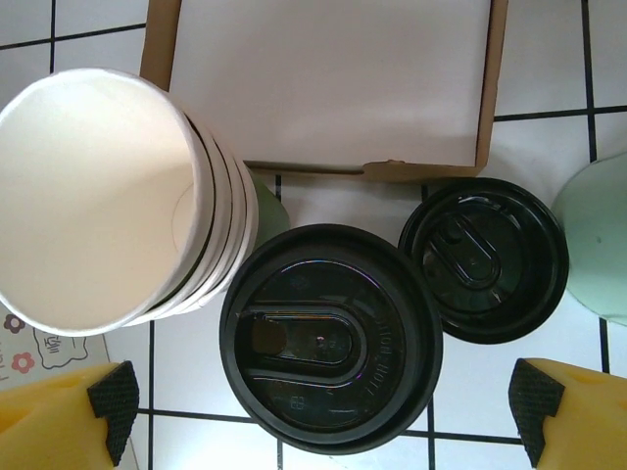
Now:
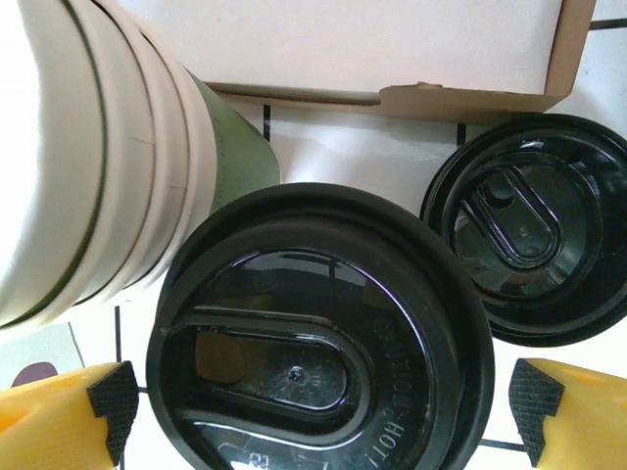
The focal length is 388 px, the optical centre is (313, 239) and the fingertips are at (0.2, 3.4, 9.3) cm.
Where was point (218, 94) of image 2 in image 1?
[250, 168]
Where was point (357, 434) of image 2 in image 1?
[359, 374]
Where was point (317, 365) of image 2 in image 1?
[333, 334]
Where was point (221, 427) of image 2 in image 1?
[271, 380]
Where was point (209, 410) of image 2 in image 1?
[263, 369]
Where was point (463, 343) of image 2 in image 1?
[424, 322]
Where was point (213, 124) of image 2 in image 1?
[255, 188]
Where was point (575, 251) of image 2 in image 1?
[513, 274]
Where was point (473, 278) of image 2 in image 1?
[439, 296]
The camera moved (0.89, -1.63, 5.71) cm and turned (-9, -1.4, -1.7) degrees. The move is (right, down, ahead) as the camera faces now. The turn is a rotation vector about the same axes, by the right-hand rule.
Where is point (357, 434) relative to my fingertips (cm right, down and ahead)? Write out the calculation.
Match in image 1: (359, 374)
Lens distortion: small
Corrected for the turn = (359, 374) rotated by (9, 1.4, 1.7) degrees = (364, 310)
Disparity in y = 310 - 434 = -124 px
Pixels from centre = 310 - 239 = 71 px
Depth = (focal length × move down - pixels from centre × move ahead) / disparity = (388 × (-1.63) - 71 × 5.71) / (-124) = (-632.44 - 405.41) / (-124) = -1037.85 / (-124) = 8.4 cm
Right of the camera = (x - centre x) × depth / focal length = (357 - 313) × 8.4 / 388 = 1.0 cm
Down from the camera = (y - centre y) × depth / focal length = (434 - 239) × 8.4 / 388 = 4.2 cm
From the fingertips = (right, down, depth) - fingertips = (1.0, 4.2, 8.4) - (0.2, 3.4, 9.3) = (0.8, 0.8, -0.9) cm
Is that point where the fingertips would close? yes
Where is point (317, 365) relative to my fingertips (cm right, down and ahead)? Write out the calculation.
Match in image 1: (333, 334)
Lens distortion: small
Corrected for the turn = (333, 334) rotated by (9, 1.4, 1.7) degrees = (340, 272)
Disparity in y = 272 - 365 = -93 px
Pixels from centre = 272 - 239 = 33 px
Depth = (focal length × move down - pixels from centre × move ahead) / disparity = (388 × (-1.63) - 33 × 5.71) / (-93) = (-632.44 - 188.43) / (-93) = -820.87 / (-93) = 8.8 cm
Right of the camera = (x - centre x) × depth / focal length = (317 - 313) × 8.8 / 388 = 0.1 cm
Down from the camera = (y - centre y) × depth / focal length = (365 - 239) × 8.8 / 388 = 2.9 cm
From the fingertips = (right, down, depth) - fingertips = (0.1, 2.9, 8.8) - (0.2, 3.4, 9.3) = (-0.1, -0.5, -0.5) cm
Is that point where the fingertips would close? yes
